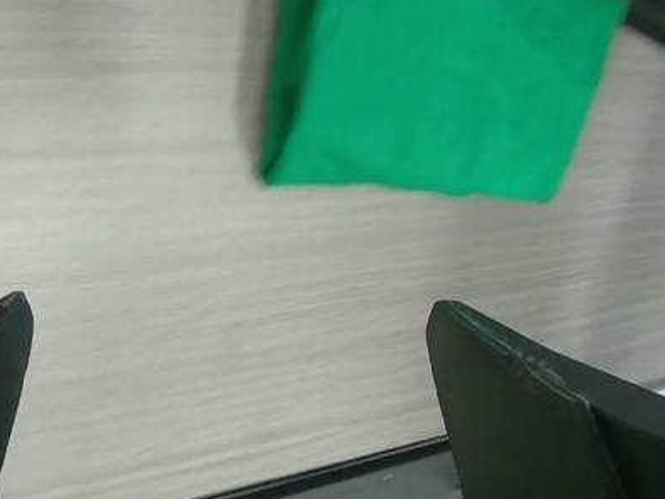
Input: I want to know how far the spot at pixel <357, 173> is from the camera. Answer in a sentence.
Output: Looking through the camera, the spot at pixel <357, 173> is about 36.1 cm away.
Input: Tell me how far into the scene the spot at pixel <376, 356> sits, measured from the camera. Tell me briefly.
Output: The spot at pixel <376, 356> sits 45.7 cm from the camera.
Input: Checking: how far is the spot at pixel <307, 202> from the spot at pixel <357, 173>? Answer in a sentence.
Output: The estimated distance from the spot at pixel <357, 173> to the spot at pixel <307, 202> is 3.6 cm.
